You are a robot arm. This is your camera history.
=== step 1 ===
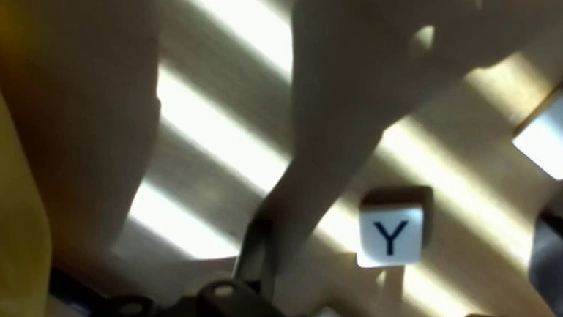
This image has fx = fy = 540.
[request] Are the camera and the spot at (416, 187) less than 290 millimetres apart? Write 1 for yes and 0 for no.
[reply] 1
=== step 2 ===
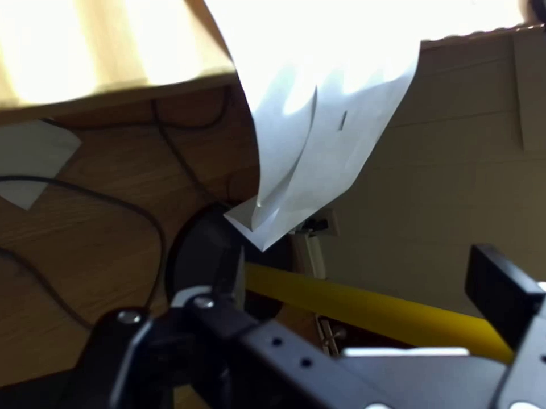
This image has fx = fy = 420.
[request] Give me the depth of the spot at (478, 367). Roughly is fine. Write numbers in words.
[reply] ninety millimetres
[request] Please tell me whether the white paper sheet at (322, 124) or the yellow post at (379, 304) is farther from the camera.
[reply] the yellow post
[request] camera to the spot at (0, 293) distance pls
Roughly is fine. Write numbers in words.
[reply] six hundred eighty-eight millimetres
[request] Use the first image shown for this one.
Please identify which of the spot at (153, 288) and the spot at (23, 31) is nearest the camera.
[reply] the spot at (23, 31)
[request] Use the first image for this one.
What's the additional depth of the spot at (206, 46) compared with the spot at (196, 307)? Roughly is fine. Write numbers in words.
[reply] twenty-four millimetres
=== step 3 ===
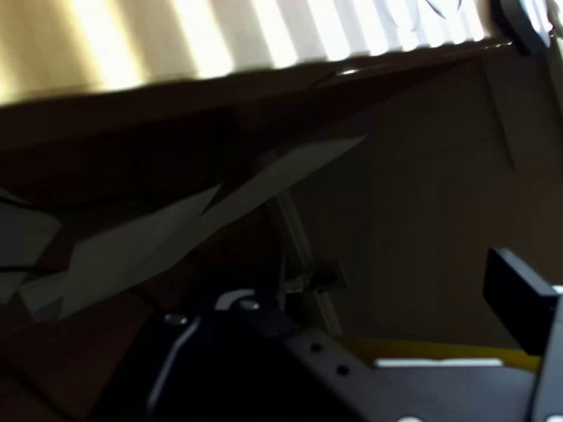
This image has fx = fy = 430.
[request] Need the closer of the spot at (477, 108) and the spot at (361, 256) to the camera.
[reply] the spot at (477, 108)
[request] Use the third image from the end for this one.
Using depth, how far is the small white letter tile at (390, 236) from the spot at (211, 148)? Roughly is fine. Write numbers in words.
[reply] fifty-seven millimetres
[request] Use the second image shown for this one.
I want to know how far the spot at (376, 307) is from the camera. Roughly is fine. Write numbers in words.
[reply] seven hundred ten millimetres
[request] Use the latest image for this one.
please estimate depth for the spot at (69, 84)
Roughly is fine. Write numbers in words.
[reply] ninety-five millimetres
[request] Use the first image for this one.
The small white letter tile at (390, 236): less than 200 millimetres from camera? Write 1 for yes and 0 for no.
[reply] 1
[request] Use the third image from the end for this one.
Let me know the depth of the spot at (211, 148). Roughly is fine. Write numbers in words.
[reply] one hundred fifty-one millimetres
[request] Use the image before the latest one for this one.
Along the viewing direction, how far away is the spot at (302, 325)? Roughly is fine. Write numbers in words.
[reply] one thousand two hundred twenty-one millimetres
